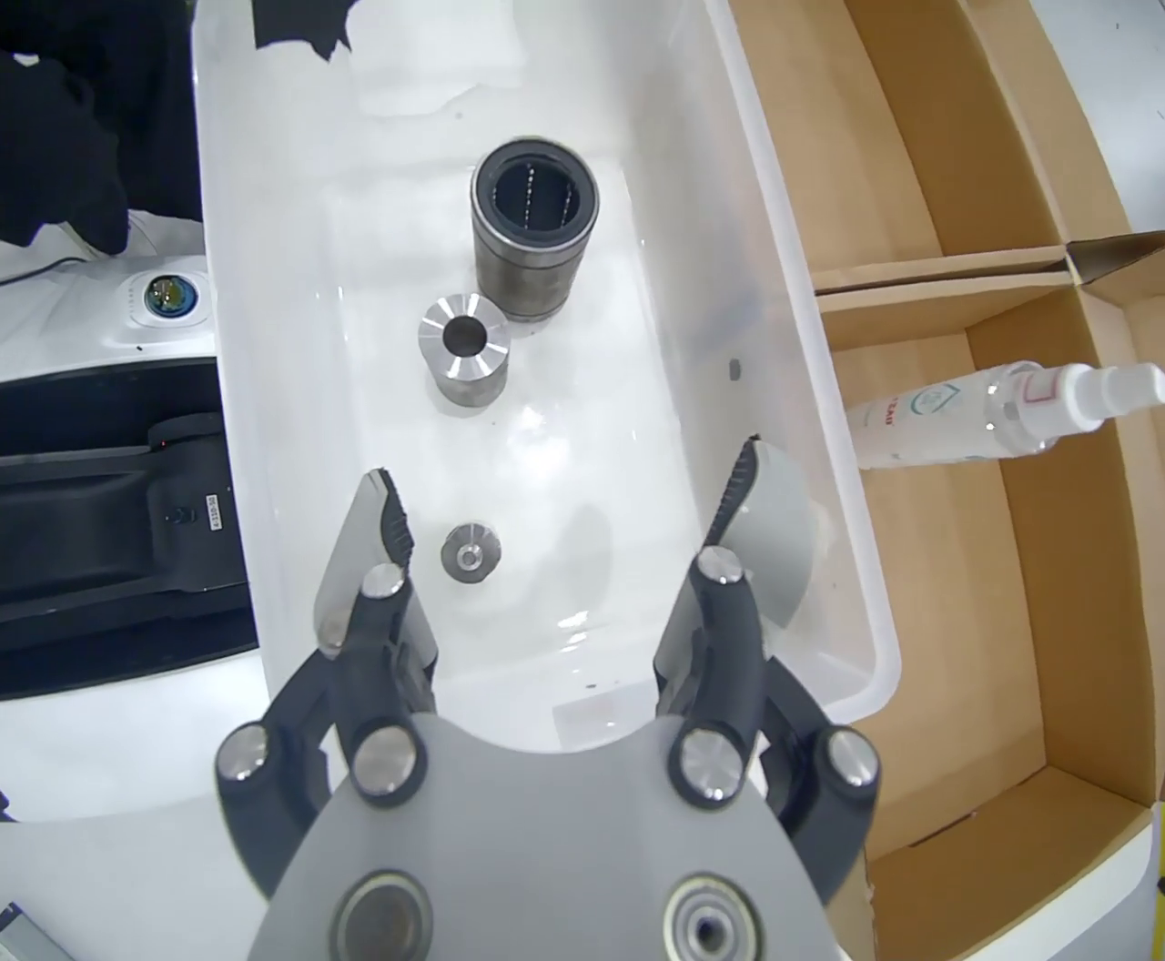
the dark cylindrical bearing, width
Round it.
2 in

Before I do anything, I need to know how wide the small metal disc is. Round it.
1 in

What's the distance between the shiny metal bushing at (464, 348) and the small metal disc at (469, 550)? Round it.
3 in

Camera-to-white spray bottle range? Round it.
7 in

